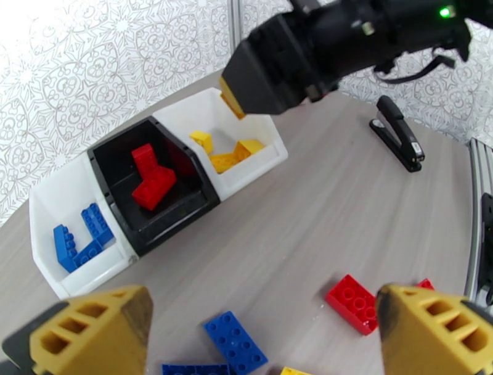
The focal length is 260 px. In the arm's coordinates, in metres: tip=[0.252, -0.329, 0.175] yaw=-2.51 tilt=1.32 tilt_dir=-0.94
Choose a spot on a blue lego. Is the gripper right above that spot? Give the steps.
Blue lego: at (243, 356)
Spot straight below the gripper: (264, 355)
Offset right in the image ~ -0.018 m
Offset up in the image ~ -0.001 m
Image right, in the arm's axes = (cos(yaw), sin(yaw)) = (cos(-2.51), sin(-2.51)) = (-0.807, -0.590)
Image up, in the arm's axes = (-sin(yaw), cos(yaw)) = (0.590, -0.807)
Move = offset right * image right + offset up * image up = -0.018 * (-0.807, -0.590) + (-0.001) * (0.590, -0.807) = (0.014, 0.011) m
Target = tip + move = (0.252, -0.329) + (0.014, 0.011) = (0.266, -0.318) m
Distance to move = sqrt(0.014**2 + 0.011**2) = 0.018 m
Lined up (within 0.02 m)? 0.018 < 0.02, so yes
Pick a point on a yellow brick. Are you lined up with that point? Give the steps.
Yellow brick: at (221, 159)
Spot straight below the gripper: (264, 355)
Offset right in the image ~ -0.058 m
Offset up in the image ~ 0.271 m
Image right, in the arm's axes = (cos(yaw), sin(yaw)) = (cos(-2.51), sin(-2.51)) = (-0.807, -0.590)
Image up, in the arm's axes = (-sin(yaw), cos(yaw)) = (0.590, -0.807)
Move = offset right * image right + offset up * image up = -0.058 * (-0.807, -0.590) + 0.271 * (0.590, -0.807) = (0.207, -0.184) m
Target = tip + move = (0.252, -0.329) + (0.207, -0.184) = (0.459, -0.513) m
Distance to move = sqrt(0.207**2 + (-0.184)**2) = 0.277 m
Lined up (within 0.02 m)? 0.277 >= 0.02, so no
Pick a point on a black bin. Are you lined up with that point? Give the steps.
Black bin: at (192, 197)
Spot straight below the gripper: (264, 355)
Offset right in the image ~ -0.080 m
Offset up in the image ~ 0.169 m
Image right, in the arm's axes = (cos(yaw), sin(yaw)) = (cos(-2.51), sin(-2.51)) = (-0.807, -0.590)
Image up, in the arm's axes = (-sin(yaw), cos(yaw)) = (0.590, -0.807)
Move = offset right * image right + offset up * image up = -0.080 * (-0.807, -0.590) + 0.169 * (0.590, -0.807) = (0.164, -0.089) m
Target = tip + move = (0.252, -0.329) + (0.164, -0.089) = (0.416, -0.418) m
Distance to move = sqrt(0.164**2 + (-0.089)**2) = 0.187 m
Lined up (within 0.02 m)? 0.187 >= 0.02, so no
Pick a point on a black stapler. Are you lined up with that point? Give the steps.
Black stapler: at (406, 147)
Spot straight below the gripper: (264, 355)
Offset right in the image ~ 0.244 m
Offset up in the image ~ 0.276 m
Image right, in the arm's axes = (cos(yaw), sin(yaw)) = (cos(-2.51), sin(-2.51)) = (-0.807, -0.590)
Image up, in the arm's axes = (-sin(yaw), cos(yaw)) = (0.590, -0.807)
Move = offset right * image right + offset up * image up = 0.244 * (-0.807, -0.590) + 0.276 * (0.590, -0.807) = (-0.034, -0.367) m
Target = tip + move = (0.252, -0.329) + (-0.034, -0.367) = (0.218, -0.696) m
Distance to move = sqrt((-0.034)**2 + (-0.367)**2) = 0.369 m
Lined up (within 0.02 m)? 0.369 >= 0.02, so no
